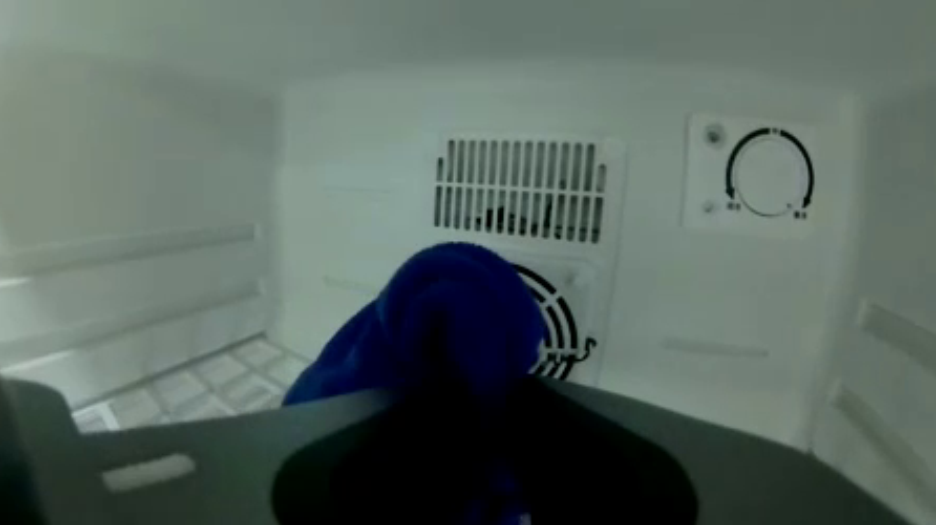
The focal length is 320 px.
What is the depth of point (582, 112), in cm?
13.9
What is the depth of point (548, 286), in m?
0.143
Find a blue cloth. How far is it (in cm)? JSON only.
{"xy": [454, 328], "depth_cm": 9.5}
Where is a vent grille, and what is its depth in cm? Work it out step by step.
Location: (523, 187)
Edge pixels: (435, 182), (604, 193)
Size in pixels = √((604 − 435)² + (193 − 182)²) = 169 px
Real size ≈ 8.5 cm
Distance from the camera = focal length × real size / size in pixels = 320 × 8.5 / 169 = 16.1 cm
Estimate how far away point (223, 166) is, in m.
0.162
